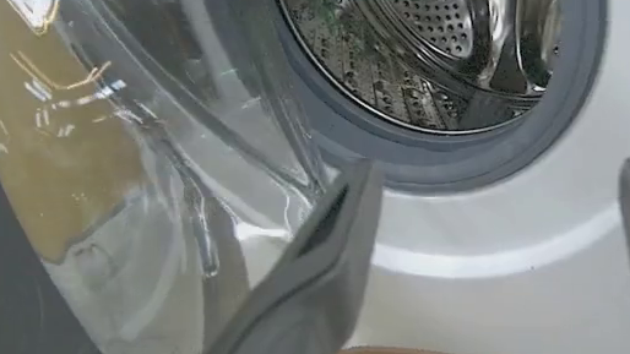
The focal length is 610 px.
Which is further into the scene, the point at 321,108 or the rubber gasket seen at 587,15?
The point at 321,108
